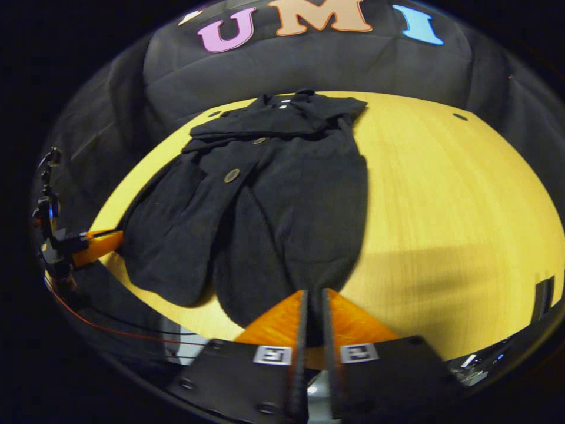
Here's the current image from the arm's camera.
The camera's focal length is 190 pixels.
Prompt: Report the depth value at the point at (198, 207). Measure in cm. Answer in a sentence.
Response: Looking through the camera, the point at (198, 207) is about 22.1 cm away.

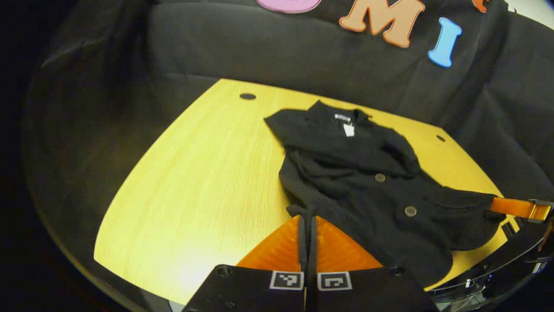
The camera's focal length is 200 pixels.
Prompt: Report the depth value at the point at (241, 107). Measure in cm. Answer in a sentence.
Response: Looking through the camera, the point at (241, 107) is about 50.0 cm away.

